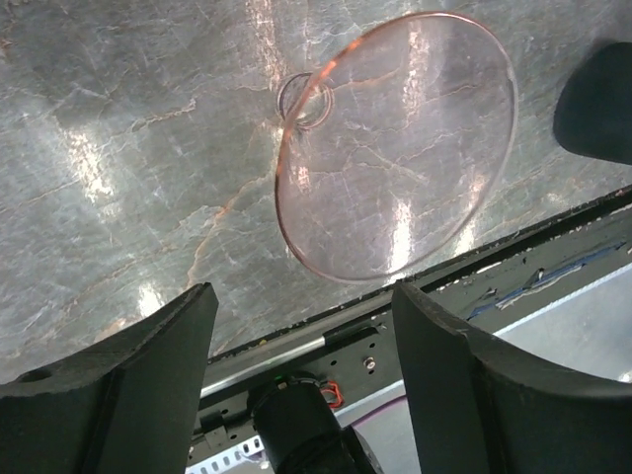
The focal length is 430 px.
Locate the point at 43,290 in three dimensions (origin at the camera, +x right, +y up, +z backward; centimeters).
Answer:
(-15.2, -3.0, -23.3)

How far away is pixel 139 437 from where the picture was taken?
0.082 metres

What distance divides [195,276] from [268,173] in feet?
0.269

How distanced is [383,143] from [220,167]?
4.39 inches

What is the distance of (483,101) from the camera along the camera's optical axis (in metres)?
0.308

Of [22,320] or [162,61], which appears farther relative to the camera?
[22,320]

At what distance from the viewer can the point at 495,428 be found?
7.0cm

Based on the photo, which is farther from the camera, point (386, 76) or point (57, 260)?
point (386, 76)

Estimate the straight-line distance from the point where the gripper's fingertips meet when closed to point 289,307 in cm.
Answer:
18.6

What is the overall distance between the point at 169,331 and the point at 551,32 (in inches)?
13.04

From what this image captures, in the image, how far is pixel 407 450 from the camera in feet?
1.905

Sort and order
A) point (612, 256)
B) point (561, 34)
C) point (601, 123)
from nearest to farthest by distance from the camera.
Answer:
point (561, 34)
point (601, 123)
point (612, 256)

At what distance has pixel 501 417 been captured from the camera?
0.222 ft

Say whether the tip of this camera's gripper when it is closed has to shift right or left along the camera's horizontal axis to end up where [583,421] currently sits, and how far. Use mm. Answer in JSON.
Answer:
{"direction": "right", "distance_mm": 35}

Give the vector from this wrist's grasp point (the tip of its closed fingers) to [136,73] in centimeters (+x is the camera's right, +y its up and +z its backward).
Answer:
(-8.0, 9.6, -4.9)

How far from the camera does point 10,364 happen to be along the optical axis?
0.248 meters

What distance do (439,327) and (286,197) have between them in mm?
187

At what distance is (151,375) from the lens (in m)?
0.087

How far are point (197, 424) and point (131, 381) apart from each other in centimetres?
29.1

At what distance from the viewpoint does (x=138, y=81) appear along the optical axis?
0.657 feet

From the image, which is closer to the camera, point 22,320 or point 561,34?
point 22,320

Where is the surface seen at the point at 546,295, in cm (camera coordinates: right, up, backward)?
(27.7, -7.1, -51.6)

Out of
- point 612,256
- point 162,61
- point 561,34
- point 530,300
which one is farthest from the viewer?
point 612,256

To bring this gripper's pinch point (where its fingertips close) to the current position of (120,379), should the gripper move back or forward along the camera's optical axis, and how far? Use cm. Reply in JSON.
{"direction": "back", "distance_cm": 7.6}

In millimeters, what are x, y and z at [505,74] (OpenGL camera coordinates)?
(134, 115, -303)

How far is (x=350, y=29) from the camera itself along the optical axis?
0.234 metres

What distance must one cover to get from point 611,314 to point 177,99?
71.5 centimetres
